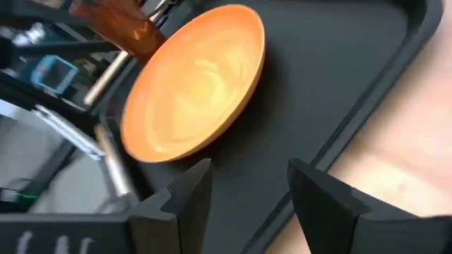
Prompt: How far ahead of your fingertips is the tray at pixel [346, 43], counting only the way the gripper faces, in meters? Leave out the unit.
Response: 0.16

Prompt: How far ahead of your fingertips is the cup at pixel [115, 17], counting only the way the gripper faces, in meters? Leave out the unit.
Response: 0.30

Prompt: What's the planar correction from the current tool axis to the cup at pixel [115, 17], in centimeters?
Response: 19 to the left, then 9 up

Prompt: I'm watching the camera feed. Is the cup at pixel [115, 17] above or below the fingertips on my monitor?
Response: above

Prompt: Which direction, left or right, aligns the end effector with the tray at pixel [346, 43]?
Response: right

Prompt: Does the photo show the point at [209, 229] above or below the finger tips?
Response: below

